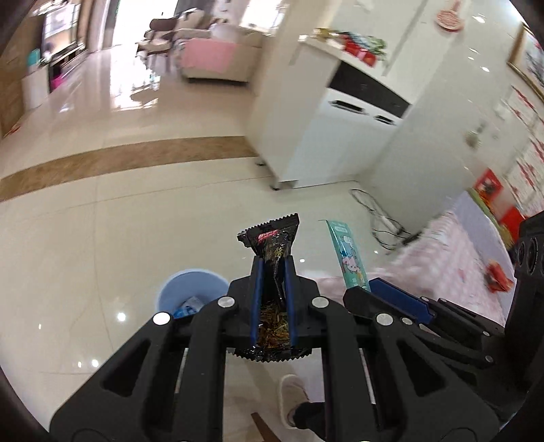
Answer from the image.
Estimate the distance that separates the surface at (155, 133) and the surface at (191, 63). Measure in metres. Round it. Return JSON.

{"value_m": 1.2}

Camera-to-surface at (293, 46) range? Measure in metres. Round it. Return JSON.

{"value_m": 0.9}

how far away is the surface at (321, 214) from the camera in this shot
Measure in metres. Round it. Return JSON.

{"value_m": 1.3}

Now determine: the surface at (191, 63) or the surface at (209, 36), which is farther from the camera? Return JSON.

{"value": "surface at (209, 36)"}

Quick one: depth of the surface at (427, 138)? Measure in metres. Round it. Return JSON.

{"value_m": 1.1}

